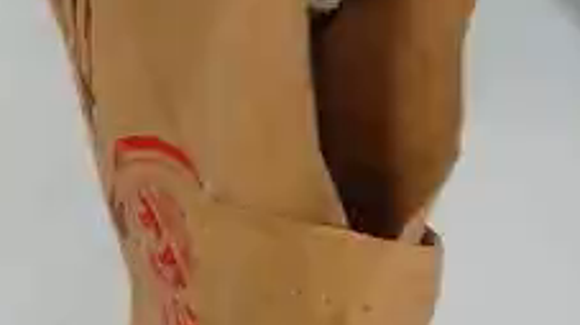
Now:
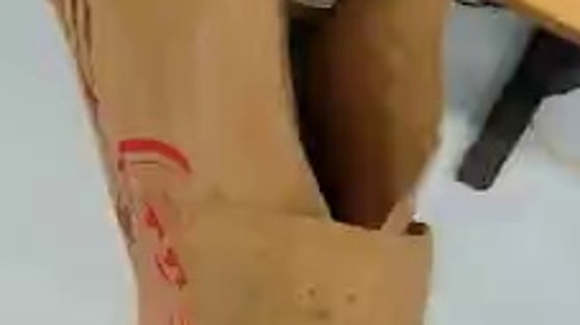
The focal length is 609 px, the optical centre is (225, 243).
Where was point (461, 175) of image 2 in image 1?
out of view
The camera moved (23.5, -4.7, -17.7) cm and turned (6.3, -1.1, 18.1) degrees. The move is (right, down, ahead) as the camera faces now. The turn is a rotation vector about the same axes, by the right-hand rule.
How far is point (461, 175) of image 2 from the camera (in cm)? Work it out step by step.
Match in image 1: out of view, so can't triangulate
Depth ≈ 118.4 cm
